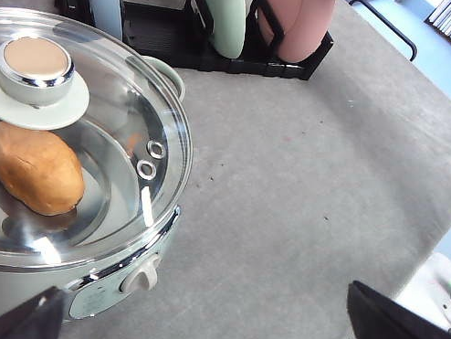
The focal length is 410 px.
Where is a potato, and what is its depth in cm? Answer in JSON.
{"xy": [34, 164], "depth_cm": 33.2}
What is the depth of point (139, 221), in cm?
30.4
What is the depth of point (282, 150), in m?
0.606
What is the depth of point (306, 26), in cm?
59.8
